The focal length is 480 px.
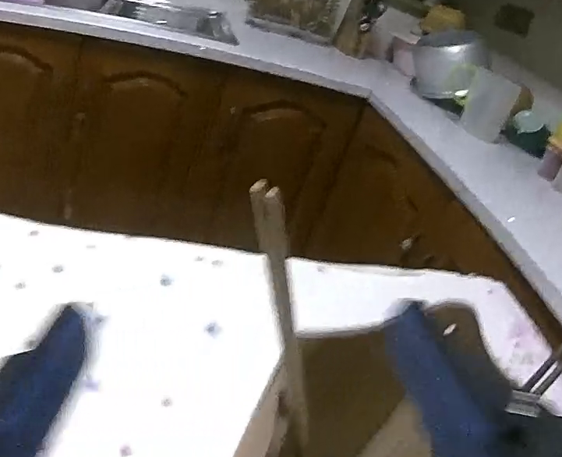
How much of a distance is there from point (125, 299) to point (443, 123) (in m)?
0.95

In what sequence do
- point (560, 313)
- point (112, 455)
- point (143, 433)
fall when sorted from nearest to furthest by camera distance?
1. point (112, 455)
2. point (143, 433)
3. point (560, 313)

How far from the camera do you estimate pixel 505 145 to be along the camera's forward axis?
114.6 cm

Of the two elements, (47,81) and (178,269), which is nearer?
(178,269)

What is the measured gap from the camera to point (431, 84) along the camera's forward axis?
1215mm

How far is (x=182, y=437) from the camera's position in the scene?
310 millimetres

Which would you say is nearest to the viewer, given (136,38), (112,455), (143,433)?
(112,455)

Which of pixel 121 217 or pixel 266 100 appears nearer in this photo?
pixel 266 100

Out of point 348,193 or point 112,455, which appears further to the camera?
point 348,193

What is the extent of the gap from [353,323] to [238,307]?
118mm

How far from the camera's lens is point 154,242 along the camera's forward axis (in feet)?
1.51

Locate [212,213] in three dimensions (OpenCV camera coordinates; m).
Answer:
(-0.186, -0.041, 1.299)

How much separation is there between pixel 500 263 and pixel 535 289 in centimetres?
8.9

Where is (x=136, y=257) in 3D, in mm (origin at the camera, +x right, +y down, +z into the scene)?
(-134, 29, 434)

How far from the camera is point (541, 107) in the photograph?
1.26m

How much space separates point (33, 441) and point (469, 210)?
2.586 feet

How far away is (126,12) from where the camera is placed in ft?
3.94

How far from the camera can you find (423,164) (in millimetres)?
927

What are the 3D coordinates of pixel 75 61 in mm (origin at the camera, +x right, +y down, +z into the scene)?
(-470, -379, 985)

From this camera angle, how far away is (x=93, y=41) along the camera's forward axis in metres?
0.97

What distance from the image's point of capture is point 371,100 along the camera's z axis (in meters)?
1.15

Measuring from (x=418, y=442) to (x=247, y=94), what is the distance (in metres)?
1.02

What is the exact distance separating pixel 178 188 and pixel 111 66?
366mm
